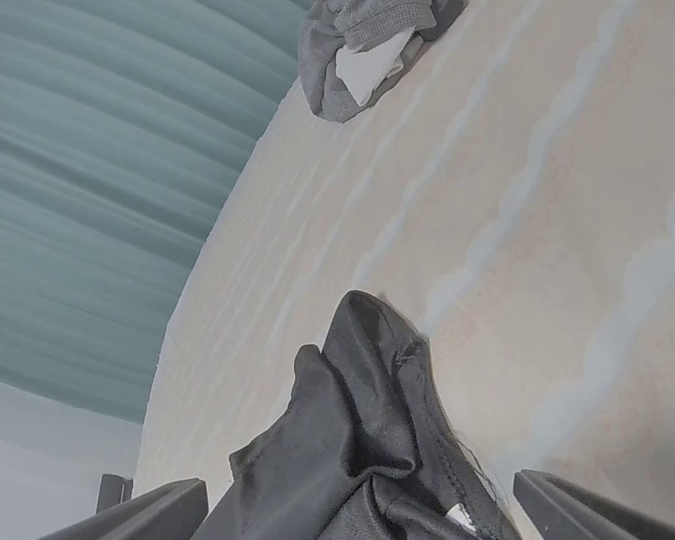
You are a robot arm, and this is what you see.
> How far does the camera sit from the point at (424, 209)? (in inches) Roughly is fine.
8
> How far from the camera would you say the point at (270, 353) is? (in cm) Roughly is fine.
30
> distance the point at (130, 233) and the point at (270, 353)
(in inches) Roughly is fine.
64
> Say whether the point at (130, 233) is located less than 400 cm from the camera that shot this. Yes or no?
Yes.
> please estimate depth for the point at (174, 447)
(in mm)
520
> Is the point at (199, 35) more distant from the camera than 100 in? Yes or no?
No.
